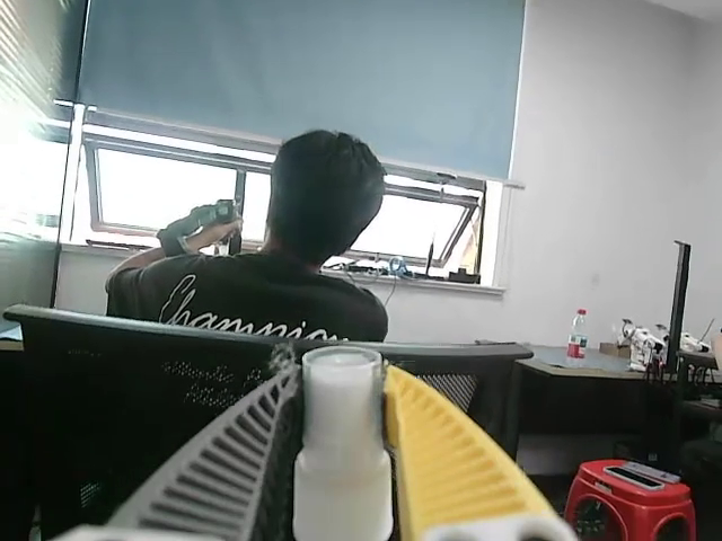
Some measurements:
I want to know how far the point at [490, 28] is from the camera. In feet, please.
The depth is 8.1 ft.

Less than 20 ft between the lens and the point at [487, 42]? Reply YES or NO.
YES

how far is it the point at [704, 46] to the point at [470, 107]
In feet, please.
The distance is about 5.2 ft.

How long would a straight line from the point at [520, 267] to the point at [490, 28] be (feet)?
Looks like 3.9 ft.

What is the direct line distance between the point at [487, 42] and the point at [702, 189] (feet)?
Straight line: 4.9 ft.

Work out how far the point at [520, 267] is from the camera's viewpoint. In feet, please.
The camera is 8.6 ft from the point at [520, 267].

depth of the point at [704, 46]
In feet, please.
That's 9.5 ft.

